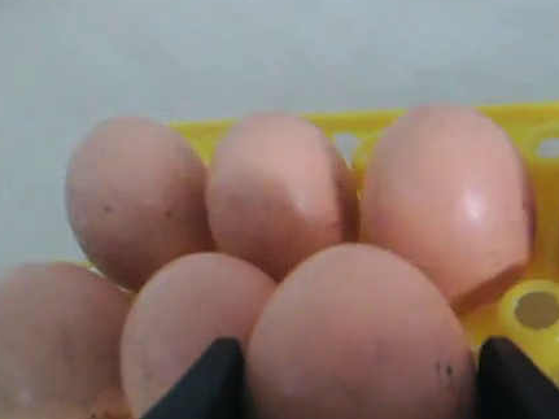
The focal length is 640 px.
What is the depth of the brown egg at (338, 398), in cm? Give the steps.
Actual size ≈ 3.7 cm
Edge pixels: (247, 398), (475, 398)
Apparent size = 475 - 247 = 228 px
Distance = focal length * actual size / apparent size = 640 * 3.7 / 228 = 10.4 cm
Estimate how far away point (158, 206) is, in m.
0.179
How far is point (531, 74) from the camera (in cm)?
24.9
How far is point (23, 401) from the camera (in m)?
0.153
